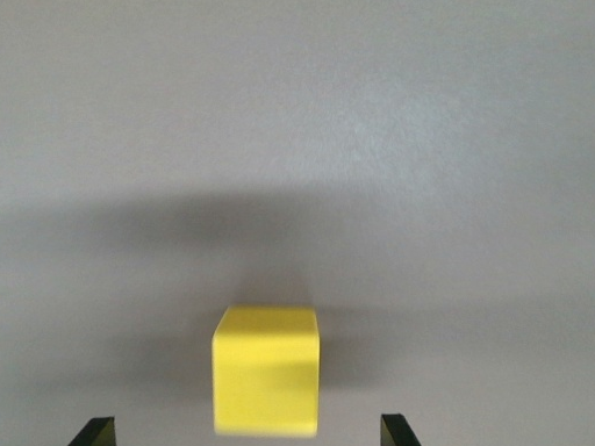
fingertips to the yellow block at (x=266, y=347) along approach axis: 1.5 in
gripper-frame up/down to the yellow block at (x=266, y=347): Up by 0.6 in
